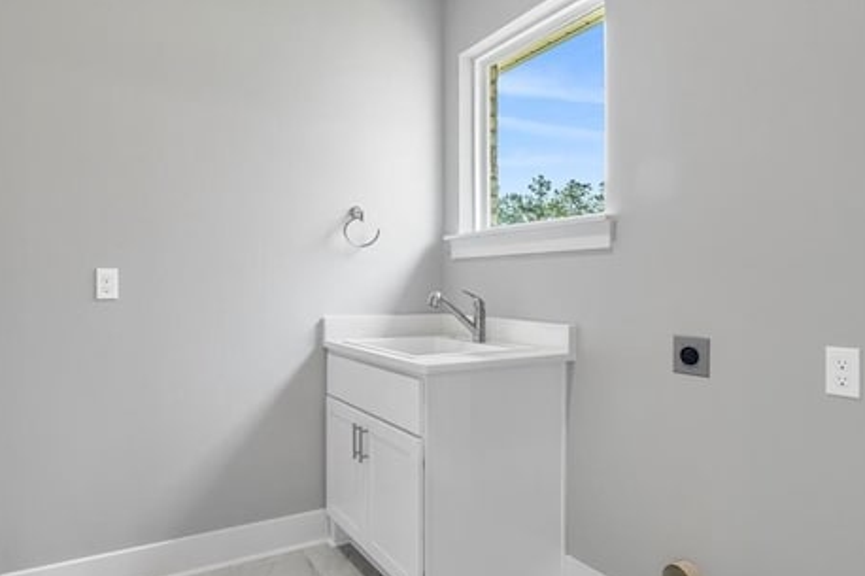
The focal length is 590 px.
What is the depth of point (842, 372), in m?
1.312
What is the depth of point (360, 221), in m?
2.555
